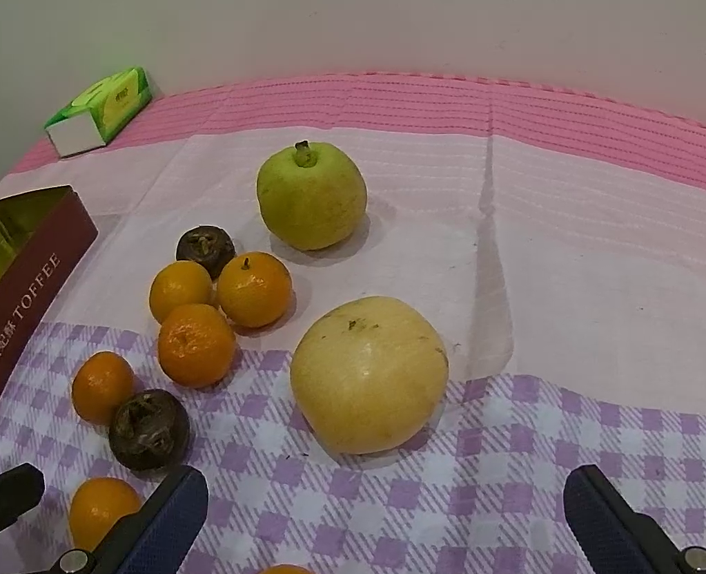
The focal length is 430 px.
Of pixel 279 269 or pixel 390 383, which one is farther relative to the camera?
pixel 279 269

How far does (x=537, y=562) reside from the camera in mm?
121

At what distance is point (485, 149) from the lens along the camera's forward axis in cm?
33.4

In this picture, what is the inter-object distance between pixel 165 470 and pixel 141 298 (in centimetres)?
12.4

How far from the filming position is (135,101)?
19.75 inches

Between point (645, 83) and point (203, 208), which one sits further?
point (645, 83)

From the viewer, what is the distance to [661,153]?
331 mm

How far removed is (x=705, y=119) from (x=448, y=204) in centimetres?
40.5

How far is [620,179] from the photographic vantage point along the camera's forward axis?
30.1 centimetres

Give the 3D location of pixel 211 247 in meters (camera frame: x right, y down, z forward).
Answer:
(-0.088, -0.026, 0.256)

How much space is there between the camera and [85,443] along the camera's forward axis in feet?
0.62

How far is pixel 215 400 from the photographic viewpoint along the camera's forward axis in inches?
7.84

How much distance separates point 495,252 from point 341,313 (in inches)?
4.34

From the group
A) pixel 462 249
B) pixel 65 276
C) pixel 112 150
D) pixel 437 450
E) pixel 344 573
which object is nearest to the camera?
pixel 344 573

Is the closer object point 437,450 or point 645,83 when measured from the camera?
point 437,450

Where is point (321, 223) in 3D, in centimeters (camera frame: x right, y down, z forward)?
(-1.8, -3.6, 23.7)

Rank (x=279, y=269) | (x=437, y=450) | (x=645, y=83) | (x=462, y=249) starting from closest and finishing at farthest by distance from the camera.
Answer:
(x=437, y=450)
(x=279, y=269)
(x=462, y=249)
(x=645, y=83)

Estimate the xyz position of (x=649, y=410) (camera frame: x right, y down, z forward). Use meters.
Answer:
(0.149, 0.058, 0.169)

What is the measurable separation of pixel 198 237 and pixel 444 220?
159 mm

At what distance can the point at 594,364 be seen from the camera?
0.19 meters

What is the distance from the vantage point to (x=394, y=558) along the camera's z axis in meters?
0.14

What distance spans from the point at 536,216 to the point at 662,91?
0.32 m

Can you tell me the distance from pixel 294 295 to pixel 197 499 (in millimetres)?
157
